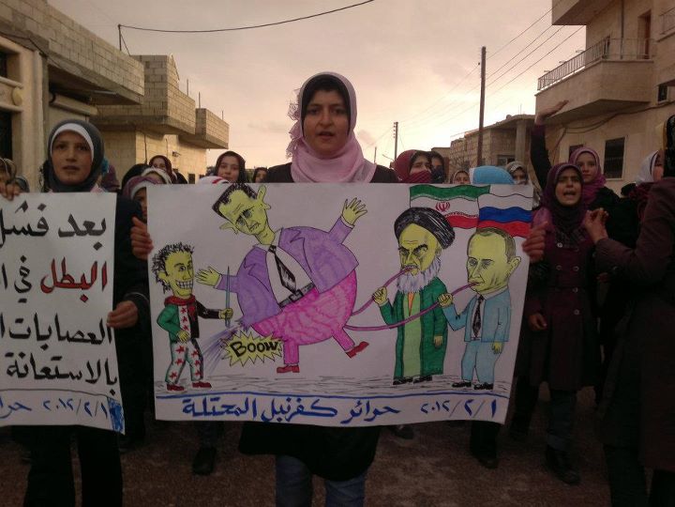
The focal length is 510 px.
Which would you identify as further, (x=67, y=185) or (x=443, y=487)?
(x=443, y=487)

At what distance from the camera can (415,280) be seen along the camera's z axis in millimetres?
1904

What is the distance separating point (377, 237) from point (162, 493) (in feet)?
6.19

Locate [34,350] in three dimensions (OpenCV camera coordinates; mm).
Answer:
(-1181, 378, 1998)

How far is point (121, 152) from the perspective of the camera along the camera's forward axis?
57.2ft

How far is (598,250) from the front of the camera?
84.8 inches

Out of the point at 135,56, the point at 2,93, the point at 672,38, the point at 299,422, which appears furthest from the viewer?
the point at 135,56

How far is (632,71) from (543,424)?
577 inches

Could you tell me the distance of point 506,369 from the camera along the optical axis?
6.37ft

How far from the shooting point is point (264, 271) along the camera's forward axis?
73.9 inches

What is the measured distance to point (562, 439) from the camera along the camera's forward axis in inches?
117

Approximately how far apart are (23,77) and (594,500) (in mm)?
10322

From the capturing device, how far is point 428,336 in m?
1.90

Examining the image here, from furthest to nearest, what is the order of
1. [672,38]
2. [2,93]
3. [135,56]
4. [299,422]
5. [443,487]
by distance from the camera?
[135,56]
[672,38]
[2,93]
[443,487]
[299,422]

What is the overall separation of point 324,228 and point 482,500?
181cm

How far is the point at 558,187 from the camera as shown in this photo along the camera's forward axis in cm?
309

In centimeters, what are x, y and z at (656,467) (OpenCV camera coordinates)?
(120, 80, 192)

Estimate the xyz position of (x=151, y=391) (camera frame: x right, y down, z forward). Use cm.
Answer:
(-137, 102, 378)

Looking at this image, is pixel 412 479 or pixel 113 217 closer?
pixel 113 217

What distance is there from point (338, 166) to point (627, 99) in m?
16.0

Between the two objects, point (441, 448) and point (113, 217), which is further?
point (441, 448)

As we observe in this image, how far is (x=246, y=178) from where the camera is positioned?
16.1 ft

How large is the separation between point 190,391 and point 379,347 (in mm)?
711
